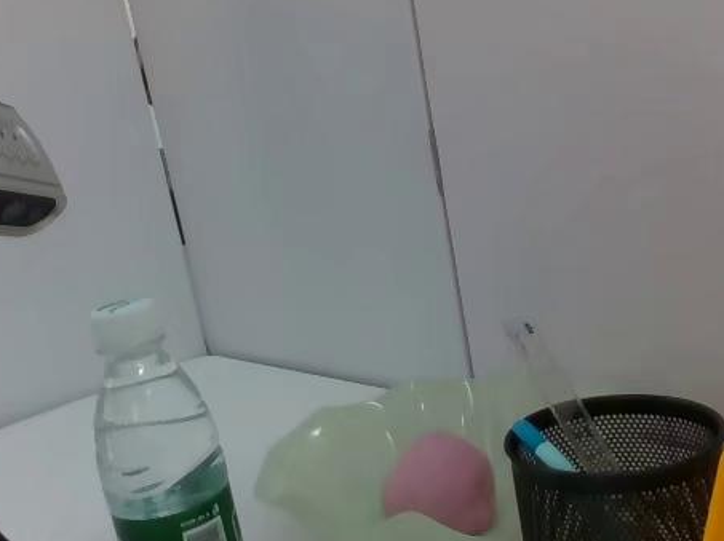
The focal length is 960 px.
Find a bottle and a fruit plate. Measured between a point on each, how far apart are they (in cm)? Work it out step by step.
Bottle: at (167, 500), depth ≈ 44.5 cm
Fruit plate: at (323, 476), depth ≈ 58.5 cm
Gap across the image ≈ 7.7 cm
Depth gap = 58.5 − 44.5 = 14.0 cm
Total distance = √(gap across the image² + depth gap²) = √(7.7² + 14.0²) = 16.0 cm
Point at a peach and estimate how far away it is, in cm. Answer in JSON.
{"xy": [443, 476], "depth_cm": 52.7}
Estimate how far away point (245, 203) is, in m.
0.923
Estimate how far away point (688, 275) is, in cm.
56.8
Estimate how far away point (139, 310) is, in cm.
44.1
